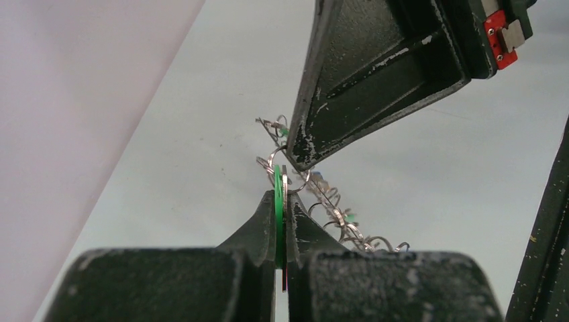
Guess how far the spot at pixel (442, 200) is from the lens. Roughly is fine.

around 14in

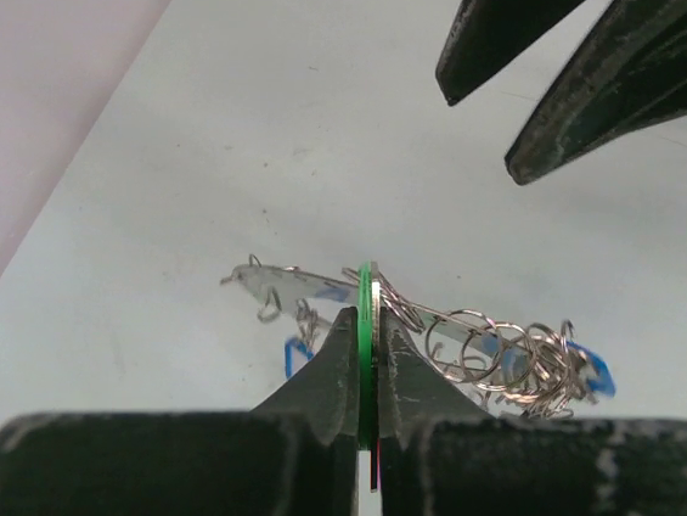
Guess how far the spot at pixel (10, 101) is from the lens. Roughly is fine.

around 22in

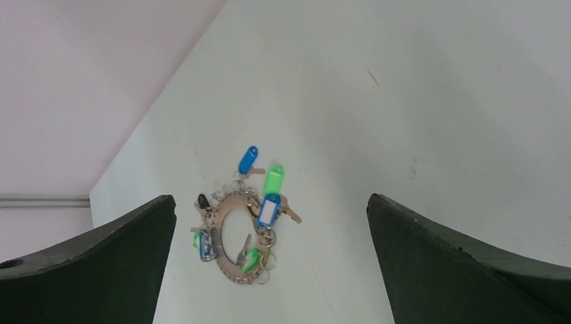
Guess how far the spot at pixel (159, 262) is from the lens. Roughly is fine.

around 5in

